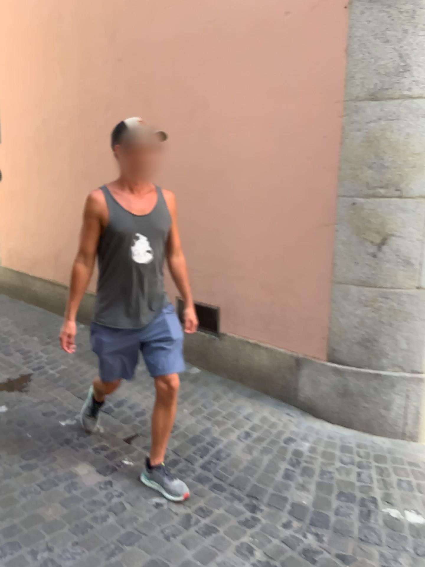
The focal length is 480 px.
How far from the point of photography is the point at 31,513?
2180 mm

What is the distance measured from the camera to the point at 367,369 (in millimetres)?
2863

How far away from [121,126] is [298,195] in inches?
47.7

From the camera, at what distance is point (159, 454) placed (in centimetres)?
248

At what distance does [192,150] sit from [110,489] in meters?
2.28

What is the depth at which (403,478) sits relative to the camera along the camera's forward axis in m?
2.51

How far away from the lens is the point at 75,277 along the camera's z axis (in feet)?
7.56

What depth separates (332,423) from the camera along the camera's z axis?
300cm

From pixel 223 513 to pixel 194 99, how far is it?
262 centimetres

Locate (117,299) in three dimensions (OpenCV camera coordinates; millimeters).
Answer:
(-470, 84, 2334)

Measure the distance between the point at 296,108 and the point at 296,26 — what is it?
448 millimetres

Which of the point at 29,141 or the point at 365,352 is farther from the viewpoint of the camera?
the point at 29,141

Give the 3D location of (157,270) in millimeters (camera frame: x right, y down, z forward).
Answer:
(-283, -58, 2402)

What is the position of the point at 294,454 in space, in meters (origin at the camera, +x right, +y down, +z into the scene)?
(0.46, 0.97, 2.70)

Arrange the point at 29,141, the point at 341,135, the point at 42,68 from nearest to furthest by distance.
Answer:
the point at 341,135, the point at 42,68, the point at 29,141

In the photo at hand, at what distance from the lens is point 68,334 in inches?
90.0

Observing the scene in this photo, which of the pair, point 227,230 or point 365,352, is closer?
point 365,352

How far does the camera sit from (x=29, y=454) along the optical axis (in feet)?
8.79

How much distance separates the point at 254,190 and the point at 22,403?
215 cm

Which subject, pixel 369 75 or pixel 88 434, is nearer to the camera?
pixel 369 75

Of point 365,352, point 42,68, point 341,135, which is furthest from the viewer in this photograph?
point 42,68

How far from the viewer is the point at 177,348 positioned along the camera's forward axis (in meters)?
2.42

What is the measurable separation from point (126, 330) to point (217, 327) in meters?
1.30
